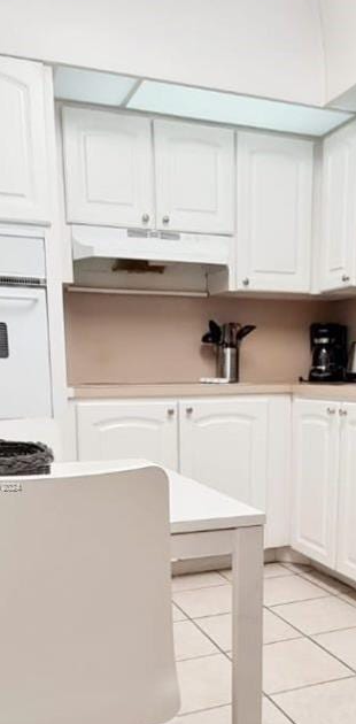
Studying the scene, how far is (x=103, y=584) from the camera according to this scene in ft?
2.89

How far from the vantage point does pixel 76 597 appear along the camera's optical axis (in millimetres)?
869

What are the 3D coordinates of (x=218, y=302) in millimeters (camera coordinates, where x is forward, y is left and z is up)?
(3640, -230, 301)

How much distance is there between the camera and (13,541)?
32.8 inches

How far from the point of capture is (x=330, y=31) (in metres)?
3.12

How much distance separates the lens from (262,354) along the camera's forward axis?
3.71m

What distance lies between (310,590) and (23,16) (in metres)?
2.63

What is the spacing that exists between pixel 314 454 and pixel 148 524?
7.15 ft

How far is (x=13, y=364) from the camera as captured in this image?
2.73 m

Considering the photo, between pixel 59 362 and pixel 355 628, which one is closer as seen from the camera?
pixel 355 628

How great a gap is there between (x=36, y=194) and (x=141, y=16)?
862 mm

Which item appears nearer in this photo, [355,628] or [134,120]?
[355,628]

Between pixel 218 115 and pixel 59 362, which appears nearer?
pixel 59 362

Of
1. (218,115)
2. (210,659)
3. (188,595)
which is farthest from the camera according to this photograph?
(218,115)

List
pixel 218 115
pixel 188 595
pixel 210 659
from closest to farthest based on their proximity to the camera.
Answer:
pixel 210 659, pixel 188 595, pixel 218 115

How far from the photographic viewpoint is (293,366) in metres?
3.77

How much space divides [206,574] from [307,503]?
0.62 m

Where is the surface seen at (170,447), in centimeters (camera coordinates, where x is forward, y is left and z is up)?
(294, 3, -40)

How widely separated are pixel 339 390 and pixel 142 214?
1.24 m

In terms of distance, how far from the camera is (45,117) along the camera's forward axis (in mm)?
2829

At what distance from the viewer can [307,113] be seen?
10.6ft

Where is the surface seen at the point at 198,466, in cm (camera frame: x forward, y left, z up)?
(299, -9, -50)

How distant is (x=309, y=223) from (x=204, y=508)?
2.65m
